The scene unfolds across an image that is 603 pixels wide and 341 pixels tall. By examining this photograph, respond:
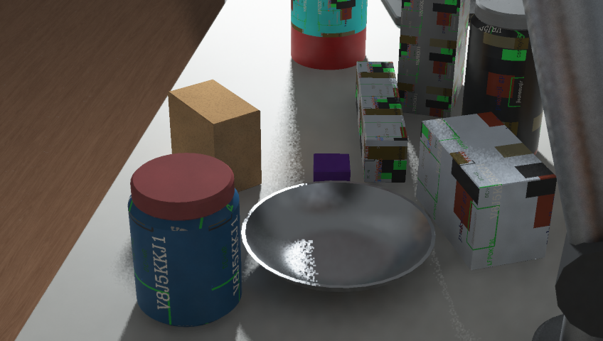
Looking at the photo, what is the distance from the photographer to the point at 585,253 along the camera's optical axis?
599 mm

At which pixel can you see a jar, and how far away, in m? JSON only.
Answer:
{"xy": [185, 239], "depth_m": 0.695}

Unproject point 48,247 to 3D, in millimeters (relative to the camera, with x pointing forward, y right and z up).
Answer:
(2255, -570, -174)

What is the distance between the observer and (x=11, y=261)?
220.7 cm

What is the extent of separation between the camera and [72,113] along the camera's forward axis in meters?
2.836

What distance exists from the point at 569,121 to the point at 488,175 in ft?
0.694

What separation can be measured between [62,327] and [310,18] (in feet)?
1.668

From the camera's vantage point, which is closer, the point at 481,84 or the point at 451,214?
the point at 451,214

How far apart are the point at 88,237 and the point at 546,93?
16.89 inches

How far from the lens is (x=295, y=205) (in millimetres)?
858

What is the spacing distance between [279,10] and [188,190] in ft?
2.124

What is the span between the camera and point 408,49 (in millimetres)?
1013

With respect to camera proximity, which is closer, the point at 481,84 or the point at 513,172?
the point at 513,172

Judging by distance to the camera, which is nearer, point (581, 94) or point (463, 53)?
point (581, 94)

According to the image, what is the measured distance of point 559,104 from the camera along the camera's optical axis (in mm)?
573

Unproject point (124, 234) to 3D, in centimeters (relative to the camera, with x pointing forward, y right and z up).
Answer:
(84.8, -15.0, -5.4)

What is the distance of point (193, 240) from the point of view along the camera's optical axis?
0.697 meters

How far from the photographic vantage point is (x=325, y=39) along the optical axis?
1.124 meters
